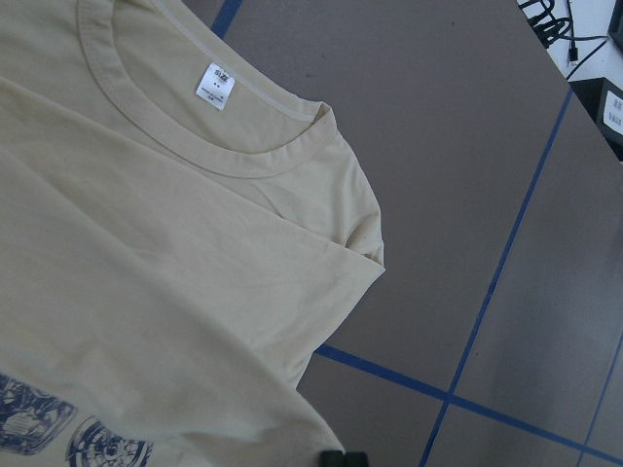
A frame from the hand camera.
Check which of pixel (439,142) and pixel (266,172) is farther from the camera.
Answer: pixel (439,142)
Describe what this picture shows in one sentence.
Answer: A cream-coloured shirt with a dark blue printed design lies partly folded on a grey surface marked with blue lines, with a black cable and a dark object near the top right corner.
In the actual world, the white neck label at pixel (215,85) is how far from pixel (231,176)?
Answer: approx. 2.4 inches
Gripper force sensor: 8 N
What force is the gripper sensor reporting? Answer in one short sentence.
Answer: The gripper force sensor reads 8 N.
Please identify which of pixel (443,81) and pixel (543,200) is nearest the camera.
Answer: pixel (443,81)
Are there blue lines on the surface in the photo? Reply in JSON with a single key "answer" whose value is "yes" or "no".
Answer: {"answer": "yes"}
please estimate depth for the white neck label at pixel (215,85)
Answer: approx. 11.9 inches
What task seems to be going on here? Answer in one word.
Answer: Folding
